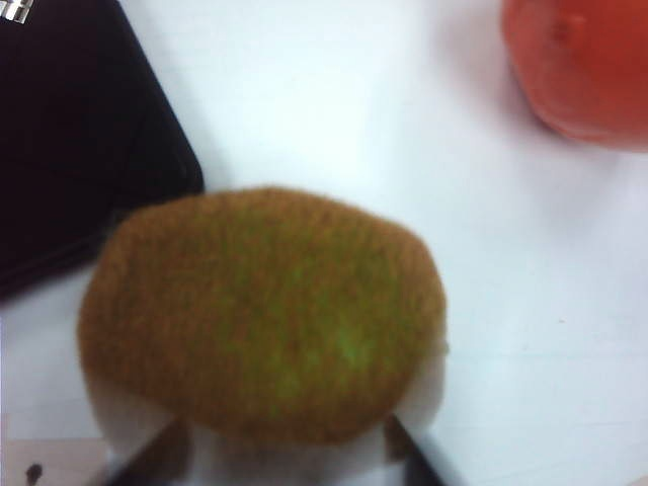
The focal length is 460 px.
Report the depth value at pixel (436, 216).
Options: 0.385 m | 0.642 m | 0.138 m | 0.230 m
0.138 m
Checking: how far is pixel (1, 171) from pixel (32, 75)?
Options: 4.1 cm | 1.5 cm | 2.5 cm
2.5 cm
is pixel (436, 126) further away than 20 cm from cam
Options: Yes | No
No
